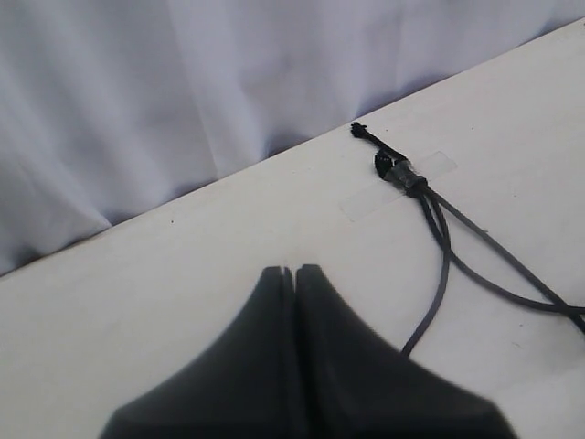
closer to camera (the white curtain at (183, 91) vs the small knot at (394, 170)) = white curtain
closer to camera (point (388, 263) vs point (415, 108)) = point (388, 263)
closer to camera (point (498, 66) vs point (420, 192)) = point (420, 192)
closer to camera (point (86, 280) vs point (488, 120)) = point (86, 280)
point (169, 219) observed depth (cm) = 51
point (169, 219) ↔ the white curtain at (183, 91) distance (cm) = 15
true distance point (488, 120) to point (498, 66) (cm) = 11
